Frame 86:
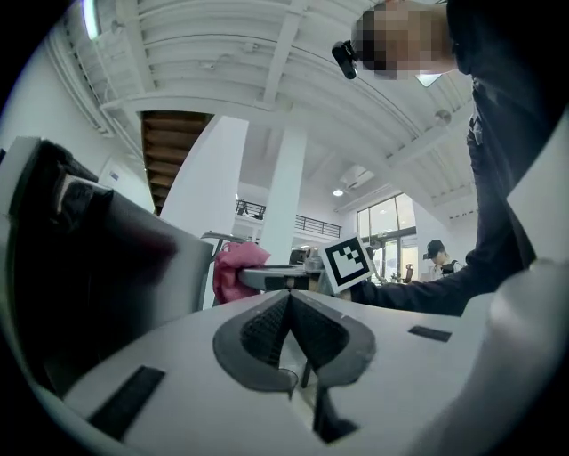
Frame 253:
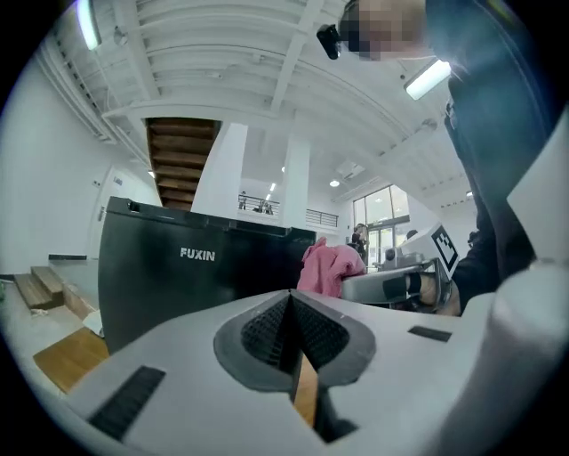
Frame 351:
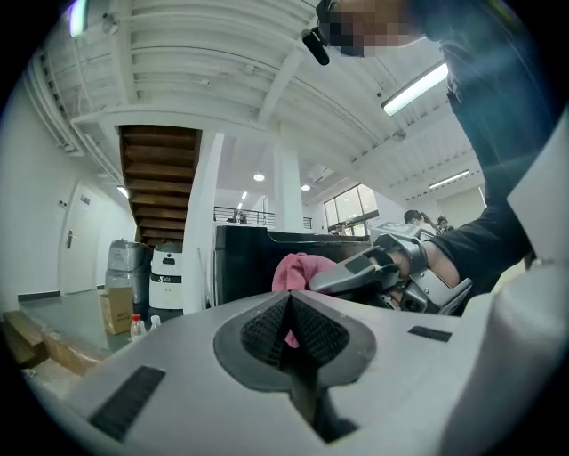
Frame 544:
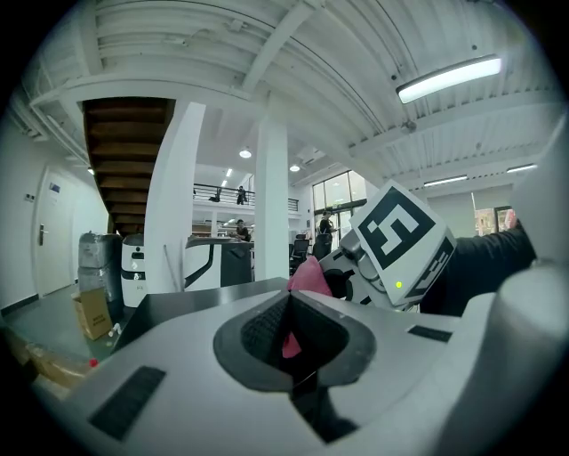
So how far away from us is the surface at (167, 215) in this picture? Around 38.8 inches
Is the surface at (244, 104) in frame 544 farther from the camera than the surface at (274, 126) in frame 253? No
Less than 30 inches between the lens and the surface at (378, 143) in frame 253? No
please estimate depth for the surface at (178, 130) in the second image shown Around 56.6 inches
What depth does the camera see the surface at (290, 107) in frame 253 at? Around 55.8 inches
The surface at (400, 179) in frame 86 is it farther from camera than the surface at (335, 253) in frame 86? Yes
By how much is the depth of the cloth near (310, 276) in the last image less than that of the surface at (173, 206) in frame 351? 68.4 inches
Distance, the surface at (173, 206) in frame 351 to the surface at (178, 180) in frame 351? Around 19.1 inches
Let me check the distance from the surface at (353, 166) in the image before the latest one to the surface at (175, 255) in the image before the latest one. Around 127.5 inches
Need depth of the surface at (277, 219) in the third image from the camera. Around 55.5 inches
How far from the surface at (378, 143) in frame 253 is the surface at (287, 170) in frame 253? Around 64.8 inches
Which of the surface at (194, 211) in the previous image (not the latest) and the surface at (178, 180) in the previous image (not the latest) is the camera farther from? The surface at (178, 180) in the previous image (not the latest)
